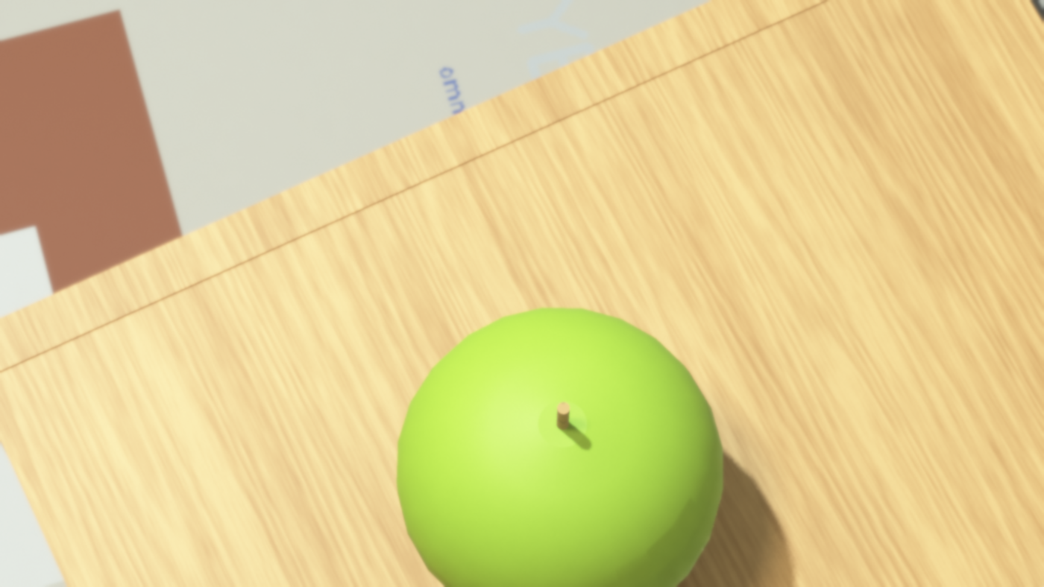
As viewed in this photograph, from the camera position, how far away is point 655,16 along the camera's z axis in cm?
124.2

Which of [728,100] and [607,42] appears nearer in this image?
[728,100]

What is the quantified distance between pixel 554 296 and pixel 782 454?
62 millimetres

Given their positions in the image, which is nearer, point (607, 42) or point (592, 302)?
point (592, 302)

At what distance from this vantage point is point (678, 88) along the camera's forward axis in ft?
2.354

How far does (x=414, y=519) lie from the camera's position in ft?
2.096

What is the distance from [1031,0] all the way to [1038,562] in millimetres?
581

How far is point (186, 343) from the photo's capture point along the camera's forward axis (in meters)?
0.695

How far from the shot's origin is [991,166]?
0.711 meters

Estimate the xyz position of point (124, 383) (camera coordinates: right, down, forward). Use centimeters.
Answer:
(-8.8, 2.0, 69.2)

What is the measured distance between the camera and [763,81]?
2.357 ft

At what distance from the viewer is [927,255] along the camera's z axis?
70.4cm

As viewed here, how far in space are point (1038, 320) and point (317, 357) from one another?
16.1cm

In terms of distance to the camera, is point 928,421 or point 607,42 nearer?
point 928,421

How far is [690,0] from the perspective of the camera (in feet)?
4.083

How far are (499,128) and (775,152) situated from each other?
0.063 meters

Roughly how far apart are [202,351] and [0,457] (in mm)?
500

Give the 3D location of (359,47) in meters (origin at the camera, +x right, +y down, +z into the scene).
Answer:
(-0.064, -0.097, 1.236)

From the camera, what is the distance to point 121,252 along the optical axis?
3.954 feet

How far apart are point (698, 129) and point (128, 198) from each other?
0.535m

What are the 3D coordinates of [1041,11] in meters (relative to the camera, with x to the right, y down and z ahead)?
(0.204, -0.111, 1.225)
